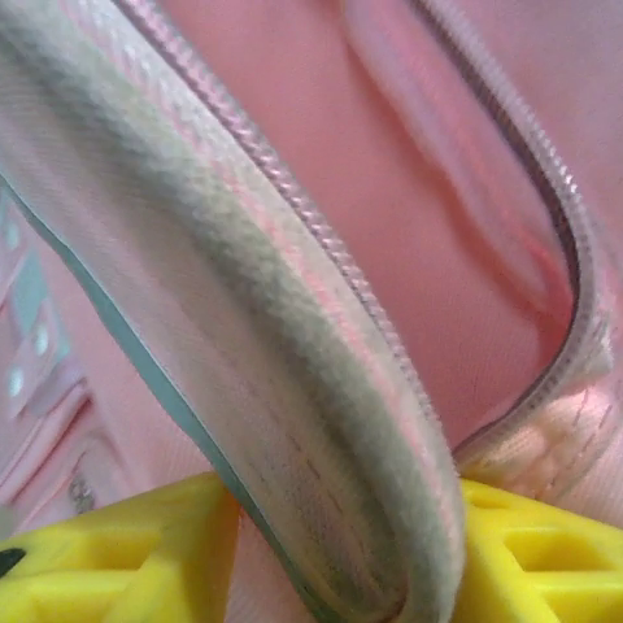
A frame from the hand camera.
1. To line the hand up with the large soft pink backpack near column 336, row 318, how far left or right, and how far up or down? Report lengths in mm.
0 mm to the right and 47 mm up.
